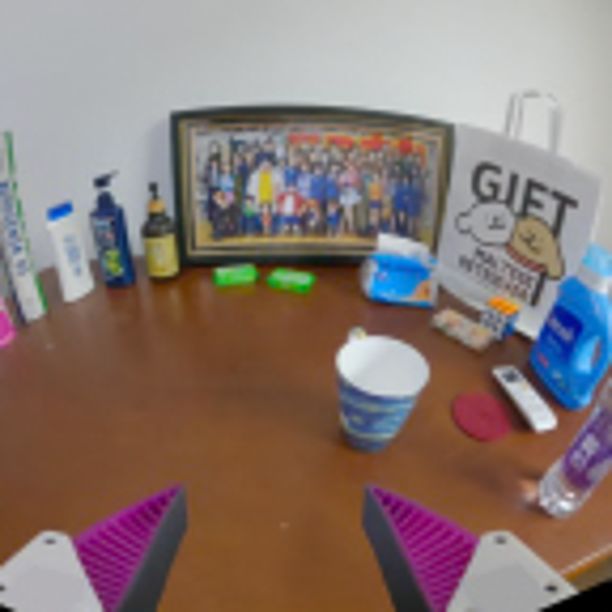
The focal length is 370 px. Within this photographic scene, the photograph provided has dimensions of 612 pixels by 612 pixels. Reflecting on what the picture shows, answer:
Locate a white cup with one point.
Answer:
[384, 388]

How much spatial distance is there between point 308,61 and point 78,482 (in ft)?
2.781

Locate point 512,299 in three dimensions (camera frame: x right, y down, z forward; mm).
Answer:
(391, -23, 626)

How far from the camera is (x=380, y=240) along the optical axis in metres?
0.652

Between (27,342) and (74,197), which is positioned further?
(74,197)

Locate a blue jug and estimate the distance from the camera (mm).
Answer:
[571, 329], 452 mm

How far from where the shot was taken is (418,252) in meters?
0.661

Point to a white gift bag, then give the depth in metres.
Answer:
(516, 206), 0.569 metres

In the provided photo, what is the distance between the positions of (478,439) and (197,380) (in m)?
0.383

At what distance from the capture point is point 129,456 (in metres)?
0.365

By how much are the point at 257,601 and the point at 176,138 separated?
0.769 metres

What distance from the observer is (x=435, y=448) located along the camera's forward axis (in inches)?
15.93

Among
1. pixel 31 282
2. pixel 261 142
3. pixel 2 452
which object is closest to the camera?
pixel 2 452

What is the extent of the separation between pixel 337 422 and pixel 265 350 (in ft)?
0.561

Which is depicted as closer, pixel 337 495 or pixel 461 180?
pixel 337 495

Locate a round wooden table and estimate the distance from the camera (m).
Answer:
(99, 410), 0.421 m

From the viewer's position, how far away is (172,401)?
0.447 m

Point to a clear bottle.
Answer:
(592, 431)

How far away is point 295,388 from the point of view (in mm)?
483

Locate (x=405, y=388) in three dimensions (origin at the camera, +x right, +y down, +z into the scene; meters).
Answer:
(0.108, 0.086, 0.382)

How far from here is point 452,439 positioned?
0.416m

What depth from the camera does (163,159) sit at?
0.745 metres
